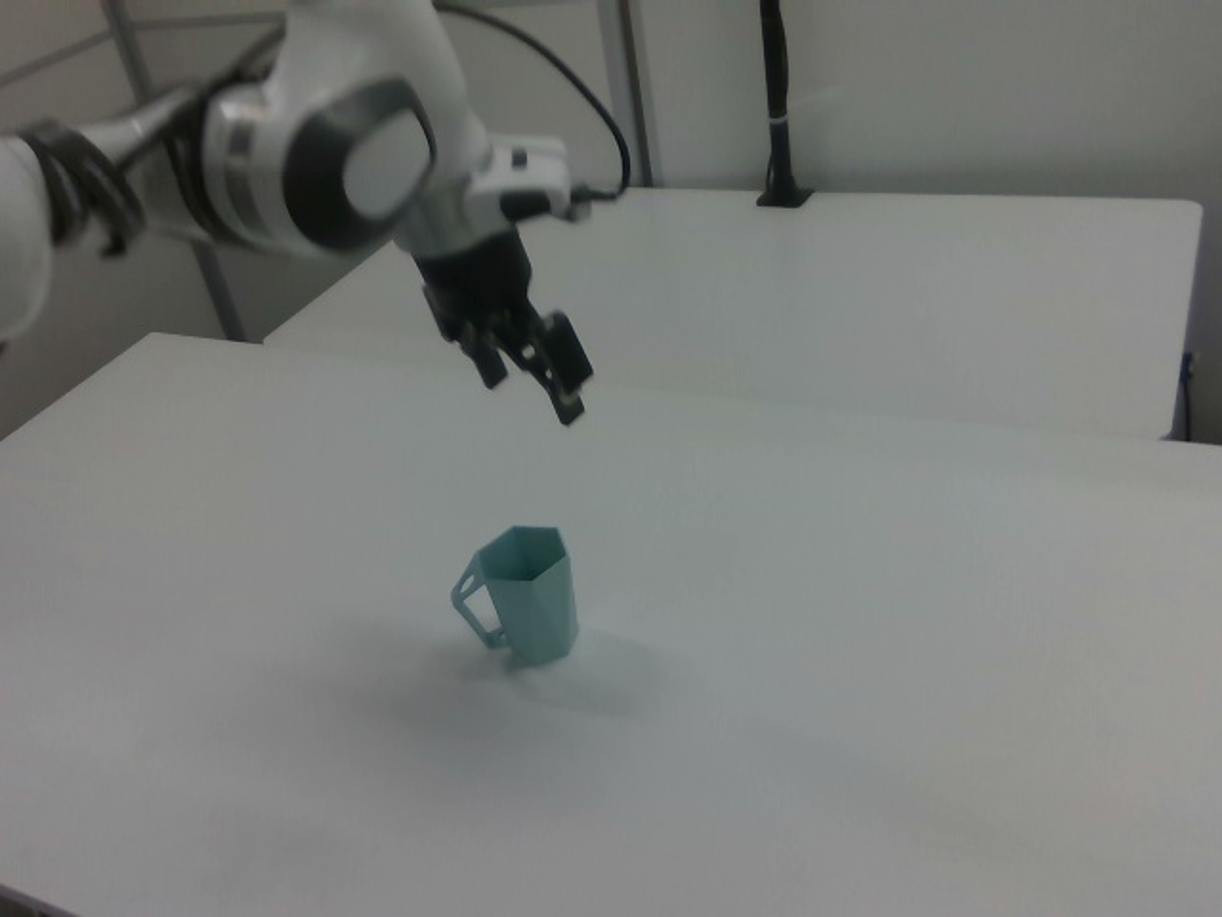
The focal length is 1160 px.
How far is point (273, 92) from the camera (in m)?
0.64
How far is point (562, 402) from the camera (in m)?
0.86
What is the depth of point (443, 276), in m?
0.78
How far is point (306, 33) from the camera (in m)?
0.65
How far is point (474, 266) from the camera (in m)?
0.78
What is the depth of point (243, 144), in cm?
63.9
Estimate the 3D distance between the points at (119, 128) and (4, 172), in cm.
18.6
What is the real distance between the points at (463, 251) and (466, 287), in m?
0.03
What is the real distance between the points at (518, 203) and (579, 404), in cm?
17.2
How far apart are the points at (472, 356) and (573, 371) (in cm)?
11.6
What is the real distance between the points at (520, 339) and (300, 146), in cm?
24.1
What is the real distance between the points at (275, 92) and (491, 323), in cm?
23.7
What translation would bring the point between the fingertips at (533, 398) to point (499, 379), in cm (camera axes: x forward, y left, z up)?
2.7, 2.9, 1.7
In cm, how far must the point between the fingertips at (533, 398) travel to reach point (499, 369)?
4.5
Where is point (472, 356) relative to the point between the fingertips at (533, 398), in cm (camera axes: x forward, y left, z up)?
0.0, 4.8, 3.3
